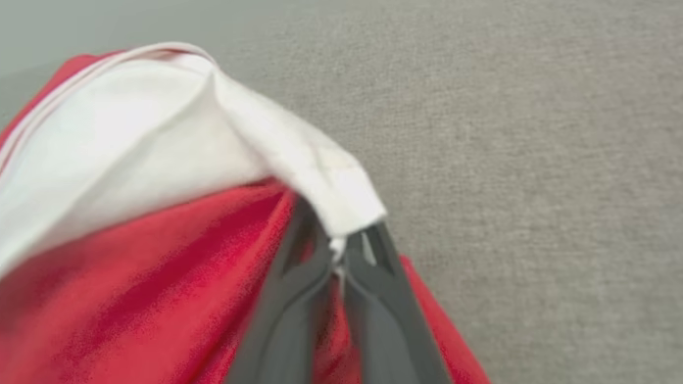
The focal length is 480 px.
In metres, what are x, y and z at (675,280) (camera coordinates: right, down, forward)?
(0.088, 0.023, 0.124)

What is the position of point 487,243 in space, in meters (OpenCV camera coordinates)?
(0.045, 0.016, 0.147)

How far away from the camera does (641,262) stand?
129 mm

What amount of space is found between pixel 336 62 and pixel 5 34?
0.77 meters

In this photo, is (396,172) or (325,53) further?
(325,53)

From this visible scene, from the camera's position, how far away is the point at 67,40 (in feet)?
2.42

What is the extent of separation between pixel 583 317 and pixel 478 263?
0.03 m

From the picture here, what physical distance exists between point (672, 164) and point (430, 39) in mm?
121

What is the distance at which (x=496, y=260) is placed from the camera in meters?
0.14

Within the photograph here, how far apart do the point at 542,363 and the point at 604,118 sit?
0.09 meters

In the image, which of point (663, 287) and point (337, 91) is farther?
point (337, 91)

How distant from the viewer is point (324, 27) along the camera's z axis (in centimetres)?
27.2

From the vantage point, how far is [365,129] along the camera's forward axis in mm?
195

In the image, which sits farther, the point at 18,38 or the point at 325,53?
the point at 18,38

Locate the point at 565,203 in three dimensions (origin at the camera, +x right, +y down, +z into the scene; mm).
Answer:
(70, 3, 147)

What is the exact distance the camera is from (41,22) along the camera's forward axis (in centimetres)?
71.6

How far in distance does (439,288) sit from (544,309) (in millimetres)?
29

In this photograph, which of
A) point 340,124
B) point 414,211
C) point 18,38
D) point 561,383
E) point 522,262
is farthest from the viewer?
point 18,38

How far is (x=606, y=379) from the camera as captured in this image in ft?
0.38

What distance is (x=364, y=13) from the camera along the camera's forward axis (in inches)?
10.65

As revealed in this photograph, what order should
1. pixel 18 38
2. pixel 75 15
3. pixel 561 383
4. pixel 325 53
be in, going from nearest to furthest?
pixel 561 383 → pixel 325 53 → pixel 75 15 → pixel 18 38

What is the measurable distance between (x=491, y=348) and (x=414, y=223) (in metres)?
0.05

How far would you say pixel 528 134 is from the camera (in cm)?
16.8
